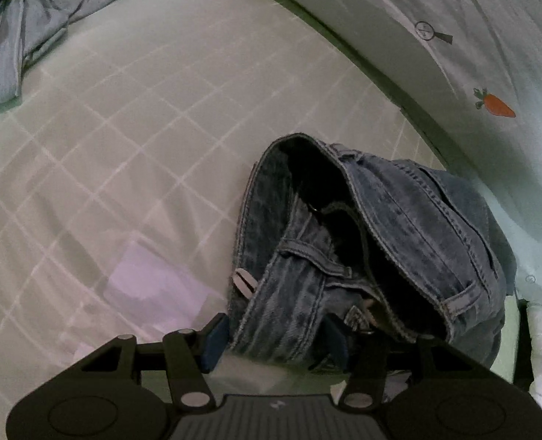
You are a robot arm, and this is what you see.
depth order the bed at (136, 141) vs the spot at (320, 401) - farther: The bed at (136, 141).
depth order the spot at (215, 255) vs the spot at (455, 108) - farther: The spot at (455, 108).
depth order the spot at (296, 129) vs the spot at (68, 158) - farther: The spot at (296, 129).
